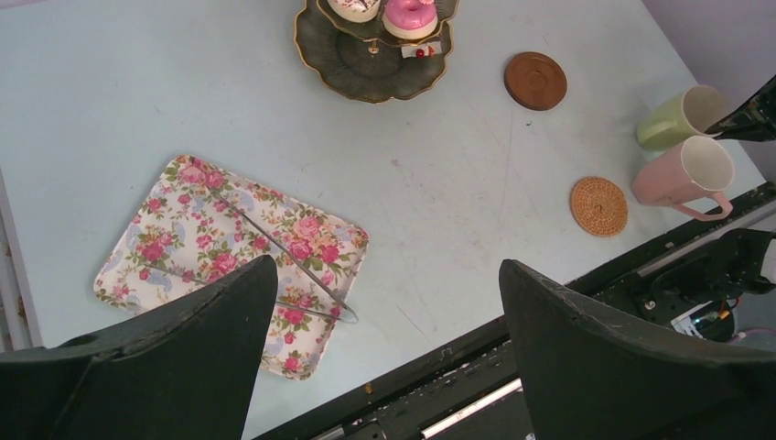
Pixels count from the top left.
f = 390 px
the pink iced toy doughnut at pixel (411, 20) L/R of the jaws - Right.
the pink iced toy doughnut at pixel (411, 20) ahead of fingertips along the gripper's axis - 41.8 cm.
